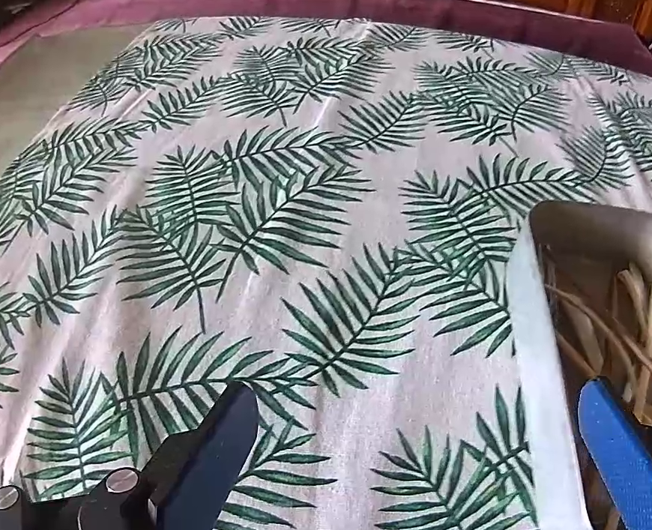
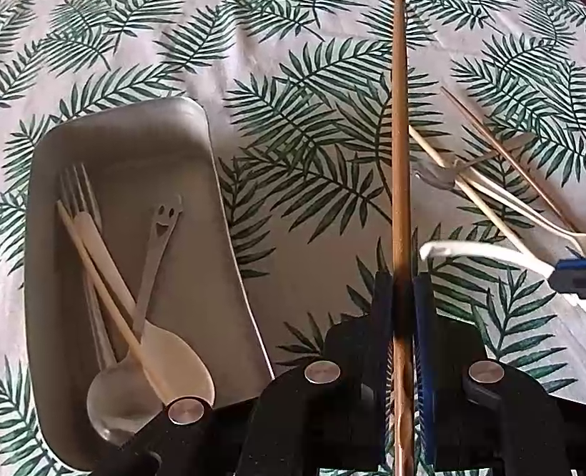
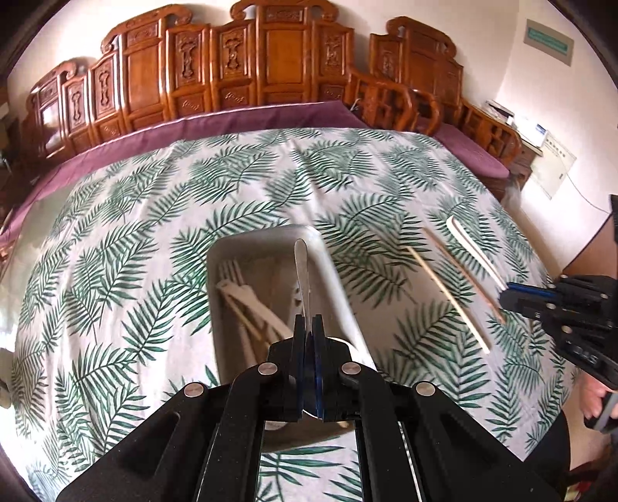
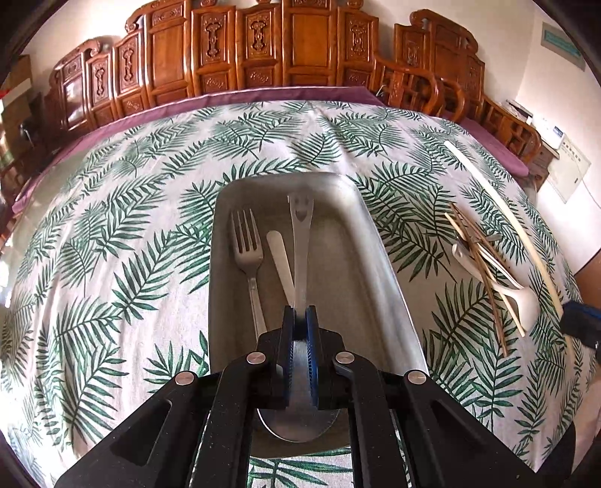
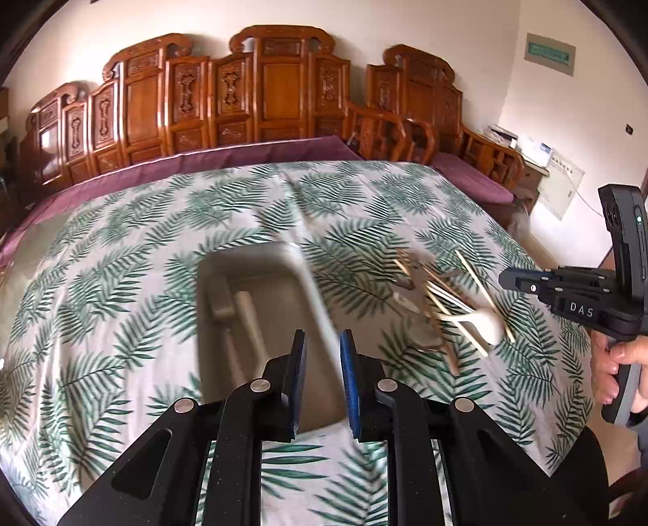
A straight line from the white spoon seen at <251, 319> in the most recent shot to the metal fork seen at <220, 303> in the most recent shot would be 4.3 centimeters long.
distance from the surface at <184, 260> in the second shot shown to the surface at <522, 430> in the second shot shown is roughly 23.6 centimeters
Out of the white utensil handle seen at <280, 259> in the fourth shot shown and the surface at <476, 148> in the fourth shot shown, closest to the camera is the white utensil handle seen at <280, 259> in the fourth shot shown.
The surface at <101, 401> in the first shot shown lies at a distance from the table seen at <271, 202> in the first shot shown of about 18.2 centimeters.
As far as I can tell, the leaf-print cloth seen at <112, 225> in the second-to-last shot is 23.1 centimeters from the camera.
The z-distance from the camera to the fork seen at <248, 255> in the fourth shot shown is 19.8 centimeters.
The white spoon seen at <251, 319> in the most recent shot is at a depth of 26.6 centimeters.
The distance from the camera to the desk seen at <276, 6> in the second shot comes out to 41.2 centimeters.
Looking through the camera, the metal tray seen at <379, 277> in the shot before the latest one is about 16.8 centimeters away.
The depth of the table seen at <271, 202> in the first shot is 33.6 centimeters.
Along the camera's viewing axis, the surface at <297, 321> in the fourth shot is 12.1 centimeters out.
